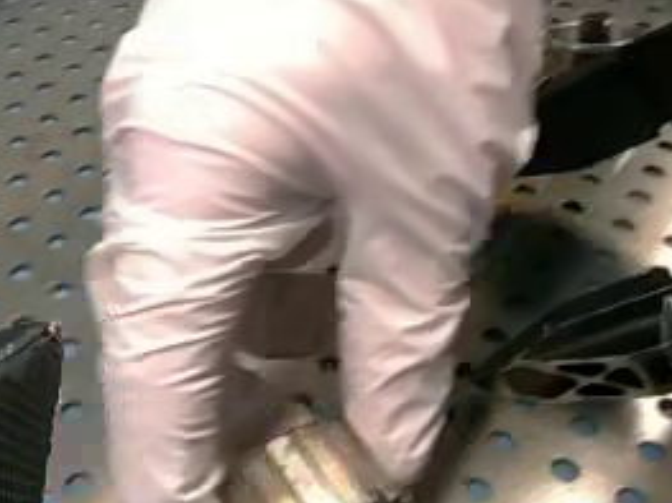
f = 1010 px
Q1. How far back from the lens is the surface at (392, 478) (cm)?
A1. 18.4 cm

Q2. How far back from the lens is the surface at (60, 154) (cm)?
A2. 28.9 cm

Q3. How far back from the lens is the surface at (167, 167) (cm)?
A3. 15.5 cm

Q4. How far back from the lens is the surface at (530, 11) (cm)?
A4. 17.6 cm

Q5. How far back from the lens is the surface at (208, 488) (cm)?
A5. 16.8 cm

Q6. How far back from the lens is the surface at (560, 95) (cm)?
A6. 26.4 cm

